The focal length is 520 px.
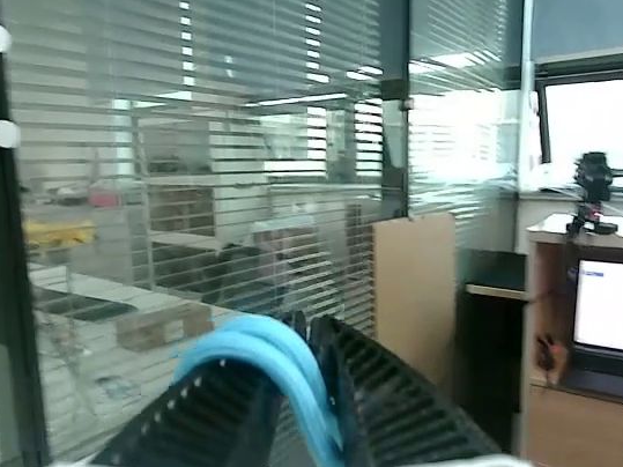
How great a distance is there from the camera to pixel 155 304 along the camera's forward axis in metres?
0.76

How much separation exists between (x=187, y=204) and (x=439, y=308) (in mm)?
858

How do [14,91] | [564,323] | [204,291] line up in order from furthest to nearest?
[564,323] → [204,291] → [14,91]

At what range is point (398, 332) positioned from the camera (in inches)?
48.82

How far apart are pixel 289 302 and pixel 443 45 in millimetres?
789

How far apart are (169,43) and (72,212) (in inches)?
10.30

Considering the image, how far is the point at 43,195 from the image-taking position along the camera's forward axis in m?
0.62

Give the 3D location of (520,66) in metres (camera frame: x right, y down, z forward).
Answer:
(0.705, -0.562, 1.762)

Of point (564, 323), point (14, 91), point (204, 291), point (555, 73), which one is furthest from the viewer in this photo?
point (555, 73)

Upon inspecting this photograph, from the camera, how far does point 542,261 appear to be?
3.581 feet

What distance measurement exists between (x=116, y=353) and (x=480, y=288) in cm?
110.0

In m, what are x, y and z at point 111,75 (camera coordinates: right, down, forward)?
(-0.248, -0.196, 0.659)

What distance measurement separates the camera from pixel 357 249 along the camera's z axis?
111.9 centimetres

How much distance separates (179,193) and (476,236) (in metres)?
1.07

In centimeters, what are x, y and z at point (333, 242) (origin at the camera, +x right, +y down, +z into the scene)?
(4.5, 1.8, 105.9)

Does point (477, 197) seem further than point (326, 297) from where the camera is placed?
Yes

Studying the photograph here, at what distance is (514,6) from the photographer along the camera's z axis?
5.487 feet

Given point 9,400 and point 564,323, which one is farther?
point 564,323

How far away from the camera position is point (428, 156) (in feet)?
4.30

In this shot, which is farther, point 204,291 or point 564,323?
point 564,323

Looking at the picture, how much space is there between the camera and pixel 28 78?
1.914 ft

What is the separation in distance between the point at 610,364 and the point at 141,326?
100.2cm

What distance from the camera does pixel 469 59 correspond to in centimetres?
145.0
